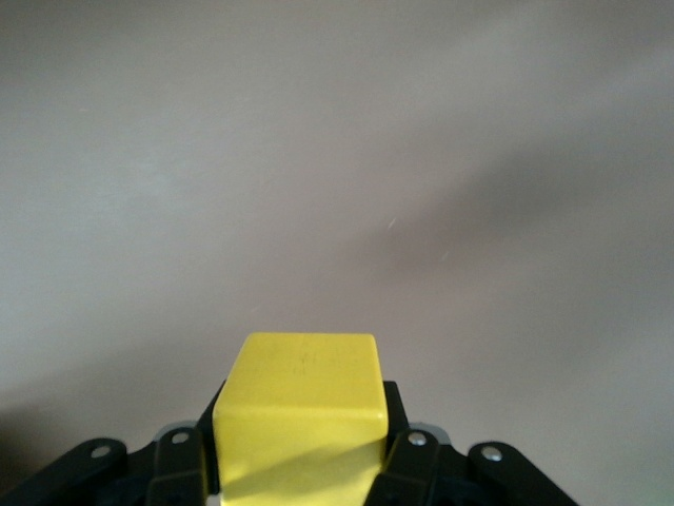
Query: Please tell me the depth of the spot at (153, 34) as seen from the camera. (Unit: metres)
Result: 0.375 m
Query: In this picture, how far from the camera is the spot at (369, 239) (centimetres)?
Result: 43.0 cm
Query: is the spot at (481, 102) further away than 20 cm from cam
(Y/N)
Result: Y
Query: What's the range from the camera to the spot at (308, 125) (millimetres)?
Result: 399 mm
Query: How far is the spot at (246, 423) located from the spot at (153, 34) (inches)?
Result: 15.4 in
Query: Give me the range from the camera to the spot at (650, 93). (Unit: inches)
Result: 15.7 in
